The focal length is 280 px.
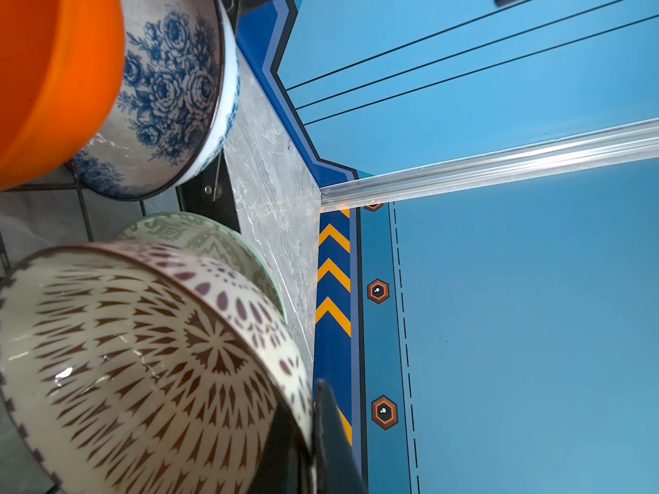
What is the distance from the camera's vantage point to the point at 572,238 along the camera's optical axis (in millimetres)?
502

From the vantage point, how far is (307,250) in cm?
50.0

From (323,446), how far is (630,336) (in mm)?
566

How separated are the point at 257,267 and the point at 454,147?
1.760 ft

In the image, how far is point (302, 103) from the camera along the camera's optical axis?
18.31 inches

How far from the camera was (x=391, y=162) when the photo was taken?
23.35 inches

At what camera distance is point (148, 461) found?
0.375 ft

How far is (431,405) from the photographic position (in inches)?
18.54

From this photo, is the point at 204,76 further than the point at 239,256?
Yes

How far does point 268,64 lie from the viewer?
0.404m

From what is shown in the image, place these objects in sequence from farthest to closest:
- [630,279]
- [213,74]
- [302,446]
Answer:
1. [630,279]
2. [213,74]
3. [302,446]

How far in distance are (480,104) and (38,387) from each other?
1.903ft

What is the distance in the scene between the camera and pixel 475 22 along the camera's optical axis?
366mm

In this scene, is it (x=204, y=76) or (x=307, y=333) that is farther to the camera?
(x=307, y=333)

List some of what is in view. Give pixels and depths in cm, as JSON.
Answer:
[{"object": "pale green bowl", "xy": [211, 239], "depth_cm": 13.8}, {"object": "blue floral bowl", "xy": [173, 85], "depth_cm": 16.5}]

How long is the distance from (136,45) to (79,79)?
0.397 ft

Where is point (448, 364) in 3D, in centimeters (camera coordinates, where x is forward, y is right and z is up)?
(48.6, 19.6, -18.3)

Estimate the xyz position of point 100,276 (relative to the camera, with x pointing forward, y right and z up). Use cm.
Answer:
(9.3, -8.3, -1.0)
